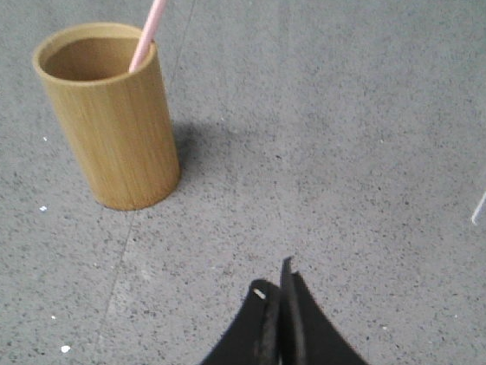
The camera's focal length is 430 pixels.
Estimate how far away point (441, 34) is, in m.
0.569
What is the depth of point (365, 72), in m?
0.511
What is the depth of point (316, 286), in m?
0.326
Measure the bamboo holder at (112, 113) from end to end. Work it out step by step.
True size ≈ 14.8 cm
Endpoints: (80, 25), (160, 200)
Size in pixels = √((160 - 80)² + (200 - 25)²) = 192 px
